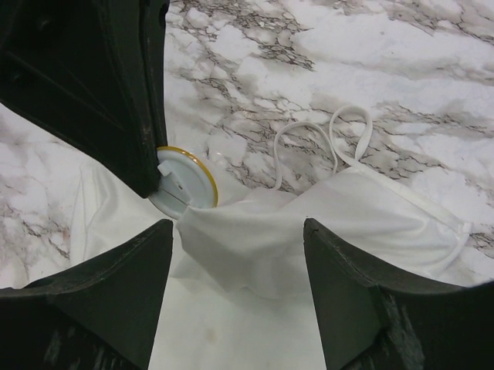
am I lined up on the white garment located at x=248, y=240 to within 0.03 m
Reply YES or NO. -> YES
